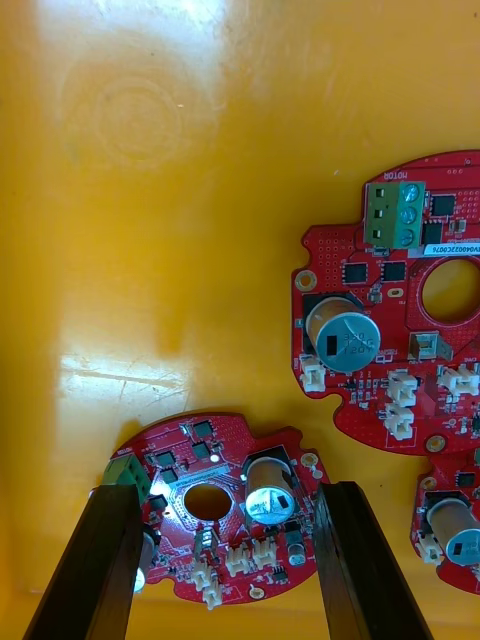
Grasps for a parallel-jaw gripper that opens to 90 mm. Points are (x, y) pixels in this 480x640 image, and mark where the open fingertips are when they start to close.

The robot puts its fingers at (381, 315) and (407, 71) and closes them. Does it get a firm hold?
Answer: No

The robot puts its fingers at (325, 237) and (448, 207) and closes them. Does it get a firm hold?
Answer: Yes

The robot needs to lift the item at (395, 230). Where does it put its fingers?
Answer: [[329, 215], [443, 217]]

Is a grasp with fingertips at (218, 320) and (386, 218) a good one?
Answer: No

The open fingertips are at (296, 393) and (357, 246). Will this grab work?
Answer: Yes

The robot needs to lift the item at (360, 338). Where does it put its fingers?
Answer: [[278, 368], [392, 282]]

